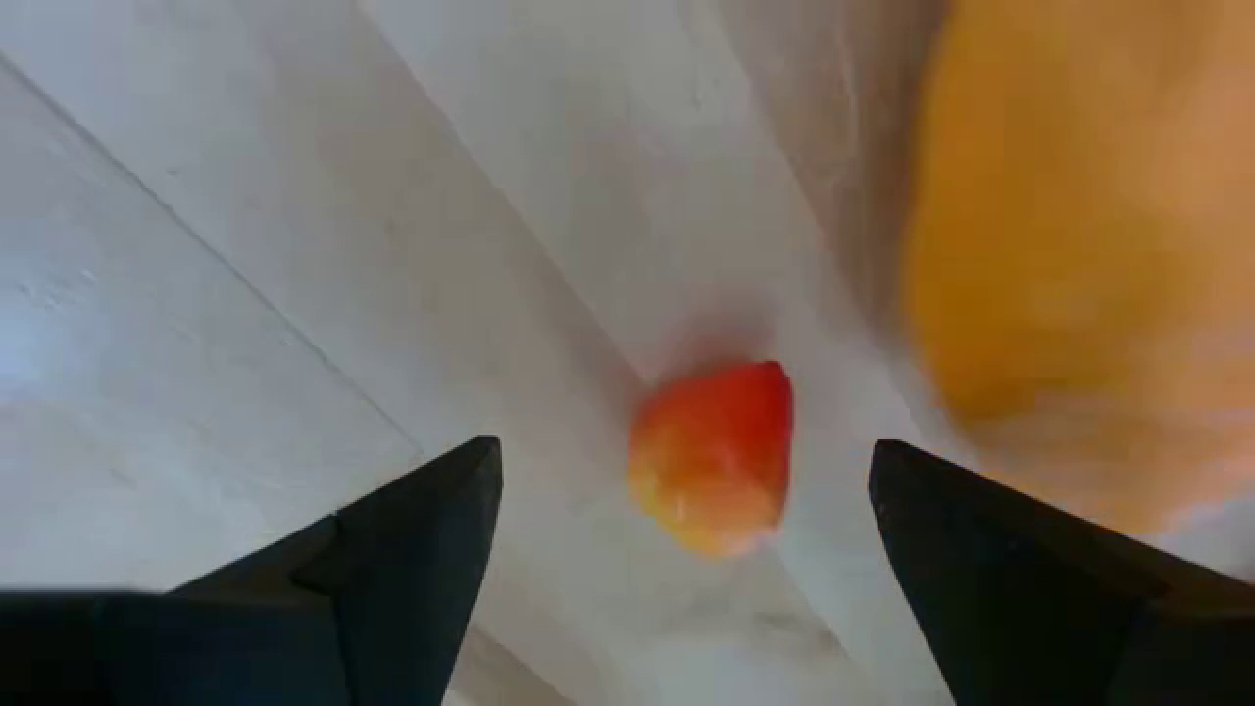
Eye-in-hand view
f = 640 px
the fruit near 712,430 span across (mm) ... 29
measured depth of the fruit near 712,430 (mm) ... 110
